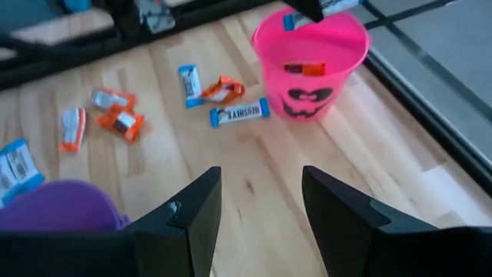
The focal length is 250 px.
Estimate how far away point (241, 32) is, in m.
0.513
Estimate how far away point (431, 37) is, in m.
1.641
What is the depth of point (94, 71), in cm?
48.6
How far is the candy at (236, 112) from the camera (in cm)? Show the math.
Real size ≈ 9.4 cm
Edge pixels: (210, 118), (267, 107)
Apparent size = √((267 - 210)² + (118 - 107)²) = 58 px
Distance = focal length × real size / apparent size = 250 × 9.4 / 58 = 40.5 cm
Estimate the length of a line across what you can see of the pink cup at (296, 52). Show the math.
Real size ≈ 13.9 cm
Edge pixels: (259, 26), (343, 84)
Apparent size = √((343 - 259)² + (84 - 26)²) = 102 px
